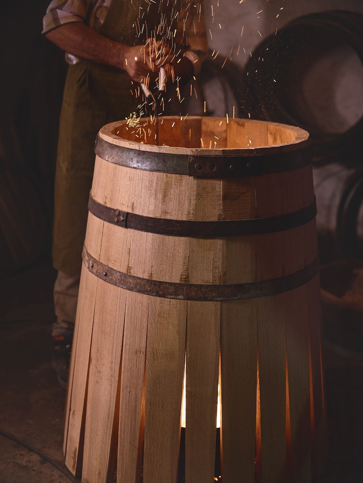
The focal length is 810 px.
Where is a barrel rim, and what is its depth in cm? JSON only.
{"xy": [246, 152], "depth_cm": 227.1}
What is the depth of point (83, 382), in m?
2.54
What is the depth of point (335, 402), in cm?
303.2
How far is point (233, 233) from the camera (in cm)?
228.8
